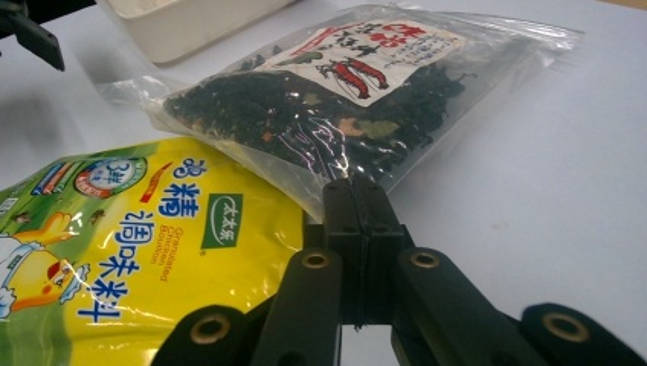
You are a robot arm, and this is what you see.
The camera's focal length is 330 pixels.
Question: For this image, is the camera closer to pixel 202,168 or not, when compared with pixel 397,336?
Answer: no

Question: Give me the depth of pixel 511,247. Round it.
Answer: 16 cm

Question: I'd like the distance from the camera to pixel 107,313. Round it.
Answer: 15 cm

